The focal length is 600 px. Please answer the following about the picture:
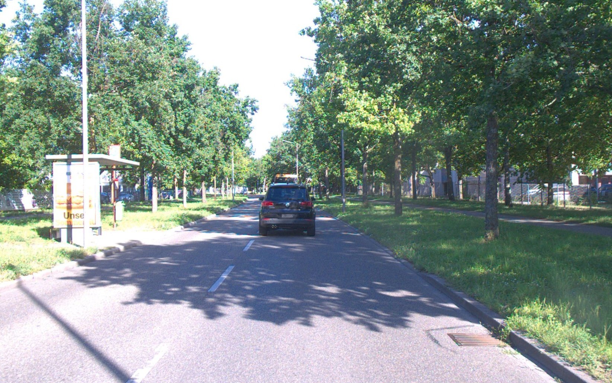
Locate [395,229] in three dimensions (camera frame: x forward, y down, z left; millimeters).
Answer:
(20425, 1245, -3052)

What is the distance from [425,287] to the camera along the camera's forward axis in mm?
9557

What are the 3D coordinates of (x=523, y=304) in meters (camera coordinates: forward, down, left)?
(7.25, 1.31, -2.64)

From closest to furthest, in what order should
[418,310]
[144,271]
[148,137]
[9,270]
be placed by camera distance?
[418,310] → [9,270] → [144,271] → [148,137]

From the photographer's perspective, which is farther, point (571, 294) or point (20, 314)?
point (20, 314)

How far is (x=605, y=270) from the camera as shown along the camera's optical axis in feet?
33.0

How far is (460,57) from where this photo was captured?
15202 millimetres

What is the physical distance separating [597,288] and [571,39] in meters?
5.80

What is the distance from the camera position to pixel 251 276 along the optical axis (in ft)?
35.2

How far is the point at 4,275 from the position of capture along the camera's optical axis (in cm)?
1067

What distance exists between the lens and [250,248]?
51.3 feet

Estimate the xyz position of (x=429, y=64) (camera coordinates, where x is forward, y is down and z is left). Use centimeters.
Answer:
(1558, -315, -323)

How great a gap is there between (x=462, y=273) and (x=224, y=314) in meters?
4.26

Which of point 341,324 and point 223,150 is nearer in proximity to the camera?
point 341,324

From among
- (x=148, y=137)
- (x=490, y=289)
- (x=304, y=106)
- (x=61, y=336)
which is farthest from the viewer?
(x=304, y=106)

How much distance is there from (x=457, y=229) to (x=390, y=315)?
12.9m

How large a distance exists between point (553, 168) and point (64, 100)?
29.8m

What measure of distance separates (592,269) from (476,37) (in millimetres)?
5306

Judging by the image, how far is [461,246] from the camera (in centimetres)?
1345

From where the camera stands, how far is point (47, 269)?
39.3 feet

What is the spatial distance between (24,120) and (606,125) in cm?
2822

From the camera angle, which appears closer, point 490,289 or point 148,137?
point 490,289

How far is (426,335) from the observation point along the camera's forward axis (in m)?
6.48
